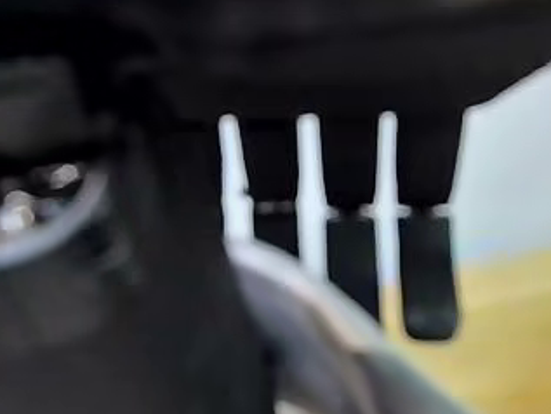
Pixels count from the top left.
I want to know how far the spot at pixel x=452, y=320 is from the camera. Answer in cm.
12.2 cm
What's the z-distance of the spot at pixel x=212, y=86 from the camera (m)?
0.060 m
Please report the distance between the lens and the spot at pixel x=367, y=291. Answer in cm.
13.2 cm
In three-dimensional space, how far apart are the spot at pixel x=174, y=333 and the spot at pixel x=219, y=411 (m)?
0.016 m
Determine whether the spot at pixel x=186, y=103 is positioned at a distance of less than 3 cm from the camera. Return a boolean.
False
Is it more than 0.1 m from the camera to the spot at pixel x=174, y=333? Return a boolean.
False
